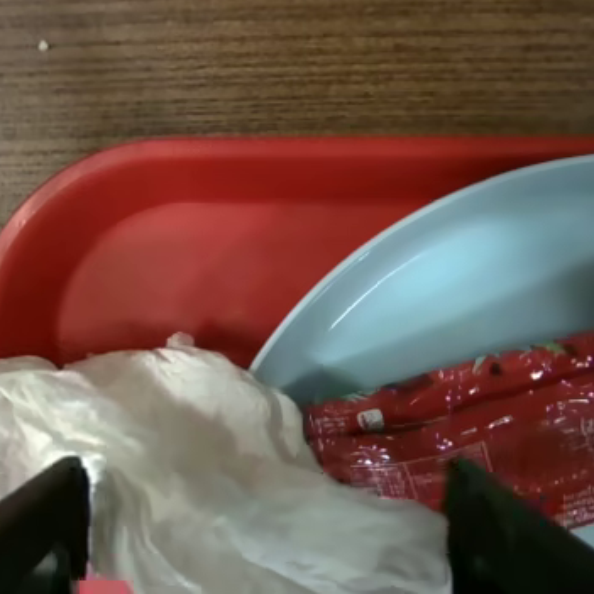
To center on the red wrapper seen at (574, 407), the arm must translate right.
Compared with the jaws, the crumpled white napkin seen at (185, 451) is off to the left.
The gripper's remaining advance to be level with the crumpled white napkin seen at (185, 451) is 13 mm.
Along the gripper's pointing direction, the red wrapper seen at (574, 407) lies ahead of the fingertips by 26 mm.
